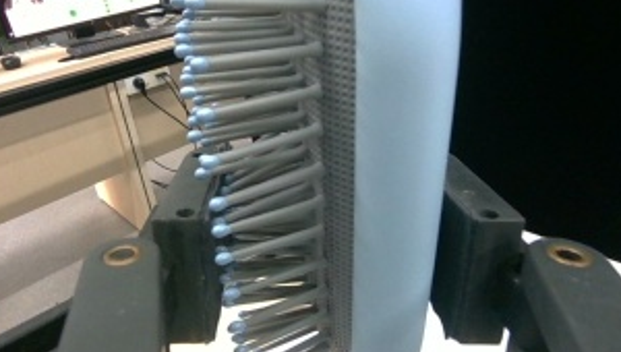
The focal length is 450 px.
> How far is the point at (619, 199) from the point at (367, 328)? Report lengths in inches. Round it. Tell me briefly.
The distance separating the point at (619, 199) and the point at (367, 328) is roughly 22 in.
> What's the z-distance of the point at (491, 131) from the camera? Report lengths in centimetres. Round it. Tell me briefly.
Measured from the camera, the point at (491, 131) is 57 cm away.
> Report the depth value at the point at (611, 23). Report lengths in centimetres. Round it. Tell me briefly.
The distance between the lens and the point at (611, 23) is 46 cm.
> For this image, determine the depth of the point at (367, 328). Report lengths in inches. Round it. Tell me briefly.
The distance from the camera to the point at (367, 328) is 3 in.
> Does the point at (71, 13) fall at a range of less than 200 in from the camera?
Yes
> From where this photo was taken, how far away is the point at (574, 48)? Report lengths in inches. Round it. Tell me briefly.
The camera sees the point at (574, 48) at a depth of 19 in.
